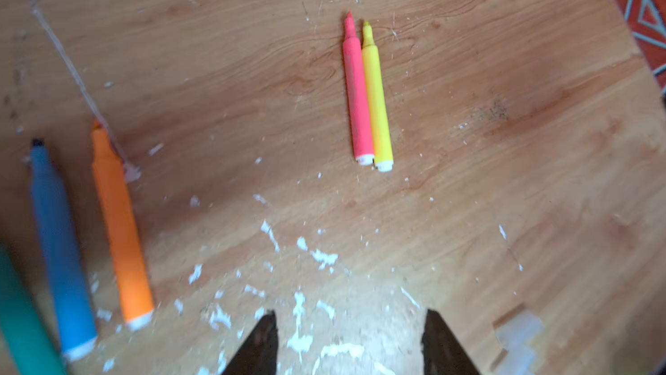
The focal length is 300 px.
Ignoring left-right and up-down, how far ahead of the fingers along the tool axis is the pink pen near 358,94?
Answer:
17.8 centimeters.
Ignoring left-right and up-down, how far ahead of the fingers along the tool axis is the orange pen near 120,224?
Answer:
8.9 centimeters.
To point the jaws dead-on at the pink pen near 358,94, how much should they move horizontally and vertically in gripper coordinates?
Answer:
Right by 1.4 centimeters; up by 2.1 centimeters.
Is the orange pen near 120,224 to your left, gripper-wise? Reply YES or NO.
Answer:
YES.
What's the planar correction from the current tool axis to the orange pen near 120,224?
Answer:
Left by 13.8 centimeters; down by 3.1 centimeters.
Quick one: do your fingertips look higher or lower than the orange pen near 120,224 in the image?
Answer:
Lower.
